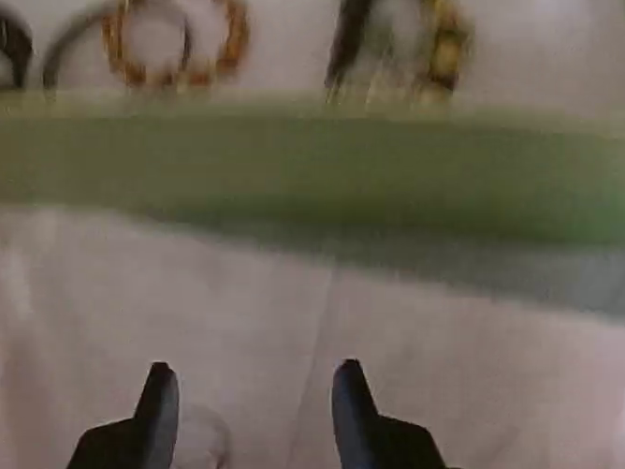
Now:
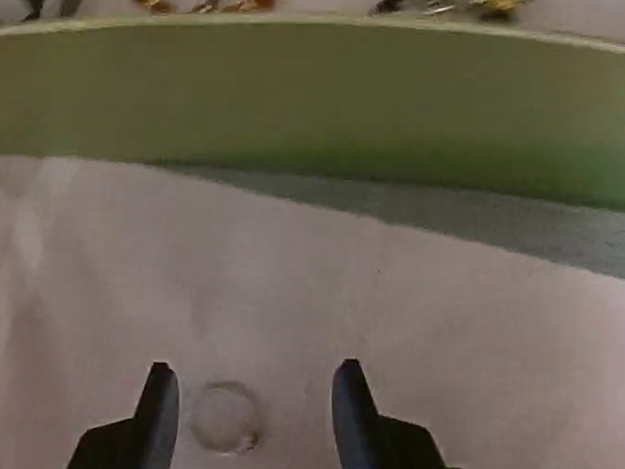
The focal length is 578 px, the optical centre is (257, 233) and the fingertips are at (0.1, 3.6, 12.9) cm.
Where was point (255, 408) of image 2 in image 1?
[224, 436]
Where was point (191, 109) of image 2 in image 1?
[159, 170]
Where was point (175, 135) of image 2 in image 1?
[150, 189]
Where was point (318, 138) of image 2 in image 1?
[274, 191]
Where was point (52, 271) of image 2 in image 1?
[40, 316]
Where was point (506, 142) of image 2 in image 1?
[441, 192]
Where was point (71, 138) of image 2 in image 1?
[56, 191]
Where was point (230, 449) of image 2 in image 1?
out of view
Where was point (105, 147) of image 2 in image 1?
[86, 198]
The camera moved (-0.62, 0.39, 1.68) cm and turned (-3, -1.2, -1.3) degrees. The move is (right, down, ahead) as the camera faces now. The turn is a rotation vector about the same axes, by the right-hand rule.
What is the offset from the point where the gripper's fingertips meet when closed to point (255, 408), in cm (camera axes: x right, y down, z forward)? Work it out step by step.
Same point in image 1: (224, 436)
Lens distortion: small
Corrected for the turn = (224, 436) rotated by (3, 1.2, 1.3) degrees = (232, 402)
Shift in x = 232 - 255 = -23 px
Pixels from centre = 232 - 257 = -25 px
Depth = (focal length * move right - pixels from centre * move ahead) / shift = (578 * (-0.62) - (-25) * 1.68) / (-23) = (-358.36 - (-42)) / (-23) = -316.36 / (-23) = 13.8 cm
Right of the camera ~ 0.0 cm
Down from the camera ~ 4.3 cm
From the fingertips = (right, down, depth) - fingertips = (0.0, 4.3, 13.8) - (0.1, 3.6, 12.9) = (-0.1, 0.7, 0.9) cm
Between the fingers? maybe
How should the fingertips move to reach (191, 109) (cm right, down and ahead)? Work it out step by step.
Same point in image 1: (159, 170)
Lens distortion: small
Corrected for the turn = (159, 170) rotated by (3, 1.2, 1.3) degrees = (173, 137)
Shift in y = 137 - 109 = 28 px
Pixels from centre = 137 - 233 = -96 px
Depth = (focal length * move down - pixels from centre * move ahead) / shift = (578 * 0.39 - (-96) * 1.68) / 28 = (225.42 - (-161.28)) / 28 = 386.7 / 28 = 13.8 cm
Right of the camera = (x - centre x) * depth / focal length = (191 - 257) * 13.8 / 578 = -1.6 cm
Down from the camera = (y - centre y) * depth / focal length = (109 - 233) * 13.8 / 578 = -3.0 cm
From the fingertips = (right, down, depth) - fingertips = (-1.6, -3.0, 13.8) - (0.1, 3.6, 12.9) = (-1.7, -6.6, 0.9) cm
Between the fingers? no
